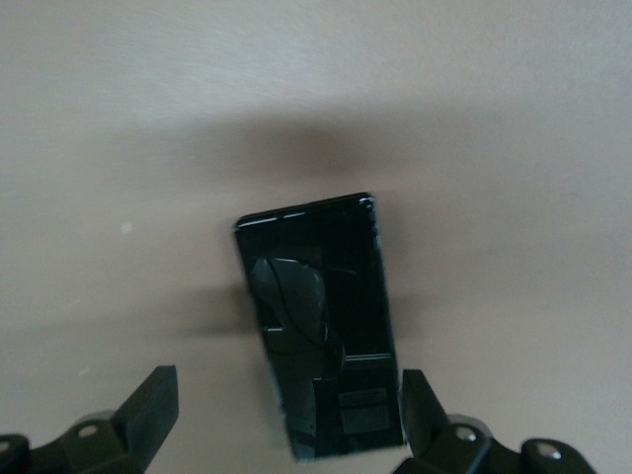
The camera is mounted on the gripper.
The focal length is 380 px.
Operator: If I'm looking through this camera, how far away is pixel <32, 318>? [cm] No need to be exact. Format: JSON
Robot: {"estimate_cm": 21}
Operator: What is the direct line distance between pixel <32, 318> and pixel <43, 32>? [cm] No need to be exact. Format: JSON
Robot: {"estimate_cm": 15}
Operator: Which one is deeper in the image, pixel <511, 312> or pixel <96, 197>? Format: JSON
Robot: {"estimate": "pixel <511, 312>"}
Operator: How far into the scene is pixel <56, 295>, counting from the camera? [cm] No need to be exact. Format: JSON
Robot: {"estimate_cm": 20}
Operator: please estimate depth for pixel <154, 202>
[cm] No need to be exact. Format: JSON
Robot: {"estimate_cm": 19}
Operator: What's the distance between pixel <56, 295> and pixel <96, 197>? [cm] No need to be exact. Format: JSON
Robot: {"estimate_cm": 6}
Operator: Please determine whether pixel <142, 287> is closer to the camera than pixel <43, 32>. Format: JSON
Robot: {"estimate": false}
